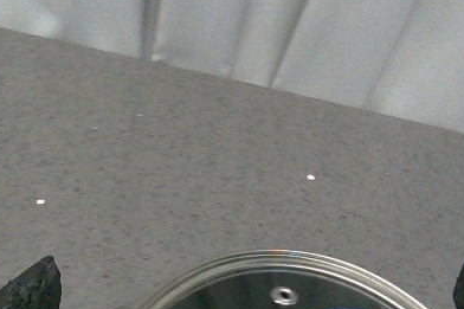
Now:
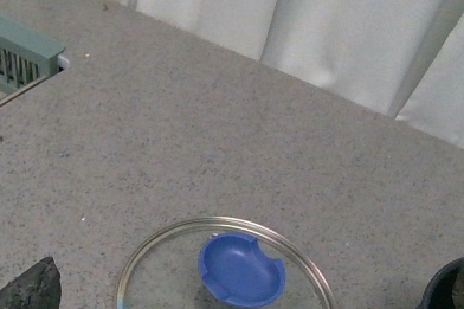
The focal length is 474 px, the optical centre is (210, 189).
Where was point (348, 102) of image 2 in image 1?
[87, 50]
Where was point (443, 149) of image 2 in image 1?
[212, 88]
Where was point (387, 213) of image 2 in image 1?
[132, 198]
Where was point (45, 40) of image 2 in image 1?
out of view
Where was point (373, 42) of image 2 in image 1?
out of view
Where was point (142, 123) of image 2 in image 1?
out of view
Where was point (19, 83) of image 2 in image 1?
out of view
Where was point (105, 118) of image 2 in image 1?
out of view
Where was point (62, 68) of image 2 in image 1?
out of view
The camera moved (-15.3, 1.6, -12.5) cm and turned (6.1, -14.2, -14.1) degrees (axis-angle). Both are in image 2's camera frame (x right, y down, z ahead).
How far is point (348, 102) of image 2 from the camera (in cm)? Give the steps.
In image 1: (87, 50)
Lens distortion: small
Corrected for the turn = (87, 50) rotated by (-6.1, 14.2, 14.1) degrees = (237, 95)
Shift in x = 237 - 348 = -111 px
Pixels from centre = 237 - 210 = 27 px
Depth = (focal length * move right - pixels from centre * move ahead) / shift = (474 * (-15.3) - 27 * (-12.5)) / (-111) = (-7252.2 - (-337.5)) / (-111) = -6914.7 / (-111) = 62.3 cm
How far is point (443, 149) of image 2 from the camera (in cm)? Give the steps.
In image 1: (212, 88)
Lens distortion: small
Corrected for the turn = (212, 88) rotated by (-6.1, 14.2, 14.1) degrees = (349, 155)
Shift in x = 349 - 443 = -94 px
Pixels from centre = 349 - 210 = 139 px
Depth = (focal length * move right - pixels from centre * move ahead) / shift = (474 * (-15.3) - 139 * (-12.5)) / (-94) = (-7252.2 - (-1737.5)) / (-94) = -5514.7 / (-94) = 58.7 cm
